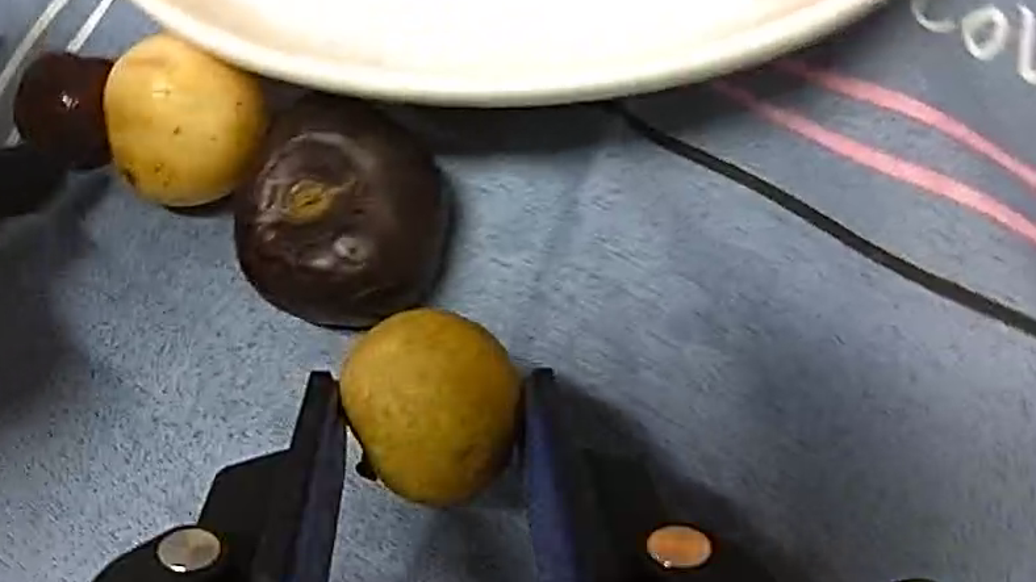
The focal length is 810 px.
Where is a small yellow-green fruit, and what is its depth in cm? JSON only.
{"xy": [431, 422], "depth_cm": 10.9}
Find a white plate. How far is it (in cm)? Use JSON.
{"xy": [527, 19], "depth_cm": 17.9}
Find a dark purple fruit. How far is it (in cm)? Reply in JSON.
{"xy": [339, 212], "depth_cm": 15.3}
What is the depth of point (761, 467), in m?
0.133
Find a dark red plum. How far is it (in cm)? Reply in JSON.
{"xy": [61, 107], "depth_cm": 18.3}
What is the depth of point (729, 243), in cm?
15.2
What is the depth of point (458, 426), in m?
0.110
